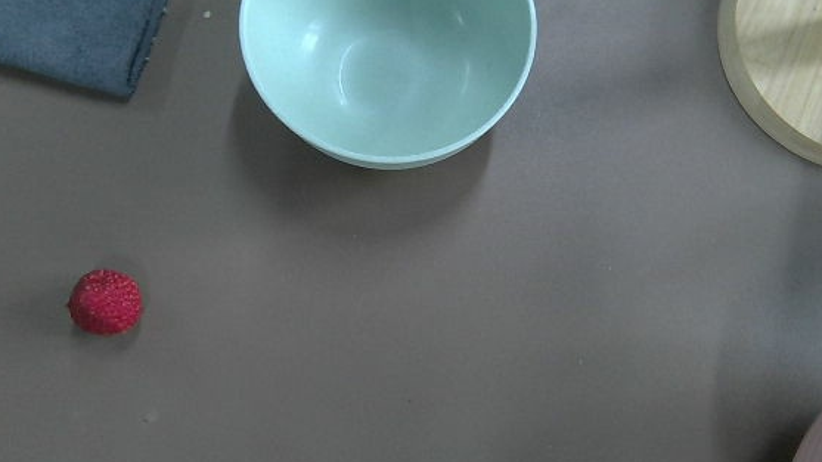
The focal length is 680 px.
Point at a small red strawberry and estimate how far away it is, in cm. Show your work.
Location: (104, 306)
Edge pixels: (104, 269), (104, 334)
Apparent span = 334 - 269 = 65 px
Real span ~ 3.0 cm
Distance from the camera = focal length * real span / apparent span = 680 * 3.0 / 65 = 31.4 cm
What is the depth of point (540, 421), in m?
0.336
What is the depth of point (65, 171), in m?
0.348
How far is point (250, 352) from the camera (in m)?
0.336
